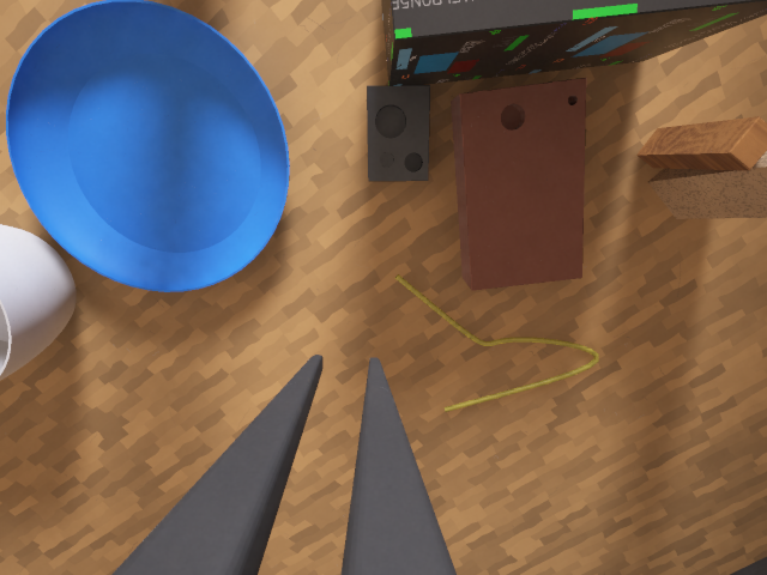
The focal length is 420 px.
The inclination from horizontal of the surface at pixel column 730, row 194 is 78°.
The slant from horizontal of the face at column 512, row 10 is 0°.
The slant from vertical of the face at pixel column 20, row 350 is 1°.
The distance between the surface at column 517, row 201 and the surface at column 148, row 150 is 32 cm.
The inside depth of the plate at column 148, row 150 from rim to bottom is 3 cm.
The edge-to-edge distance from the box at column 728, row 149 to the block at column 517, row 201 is 7 cm.
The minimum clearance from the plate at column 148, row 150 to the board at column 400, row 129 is 7 cm.
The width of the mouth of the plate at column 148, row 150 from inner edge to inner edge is 23 cm.
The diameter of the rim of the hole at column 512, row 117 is 2 cm.
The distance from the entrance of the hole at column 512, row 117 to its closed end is 1 cm.
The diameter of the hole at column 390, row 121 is 3 cm.
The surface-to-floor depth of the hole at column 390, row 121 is 1 cm.
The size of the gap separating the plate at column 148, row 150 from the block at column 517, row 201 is 14 cm.
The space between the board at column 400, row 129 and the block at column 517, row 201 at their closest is 2 cm.
